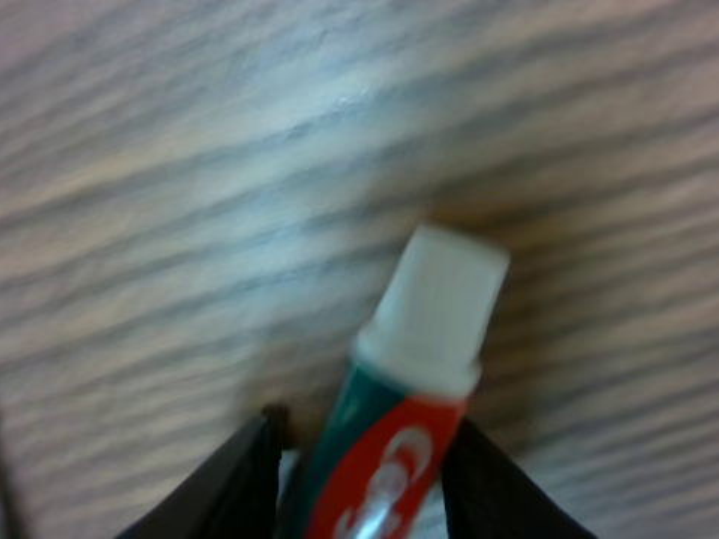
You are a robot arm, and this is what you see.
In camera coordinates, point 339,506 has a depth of 0.080 m.
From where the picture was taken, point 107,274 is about 0.096 m away.
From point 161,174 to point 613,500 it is 0.110 m.
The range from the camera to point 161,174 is 0.092 m.
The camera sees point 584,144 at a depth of 0.087 m.
